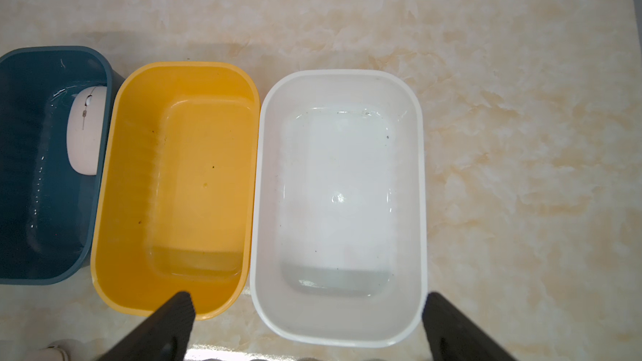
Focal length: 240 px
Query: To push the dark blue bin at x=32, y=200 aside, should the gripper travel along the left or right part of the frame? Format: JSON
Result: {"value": "left"}
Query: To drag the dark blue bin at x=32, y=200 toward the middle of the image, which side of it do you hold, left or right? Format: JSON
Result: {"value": "right"}
